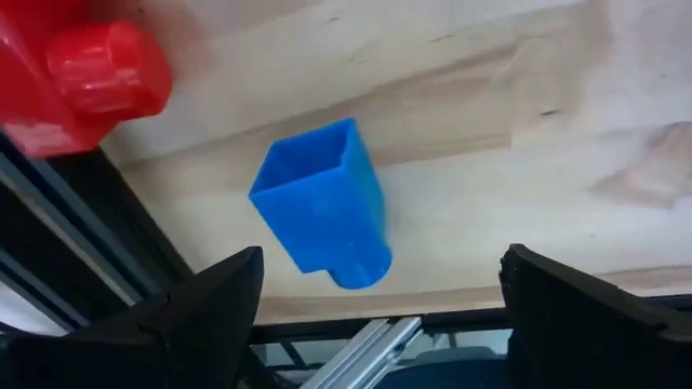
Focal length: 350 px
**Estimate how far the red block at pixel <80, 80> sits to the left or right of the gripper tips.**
left 0.081 m

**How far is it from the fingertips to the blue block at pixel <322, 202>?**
0.026 m

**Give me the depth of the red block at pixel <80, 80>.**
0.091 m

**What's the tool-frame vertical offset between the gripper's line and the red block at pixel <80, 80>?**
up 0.053 m

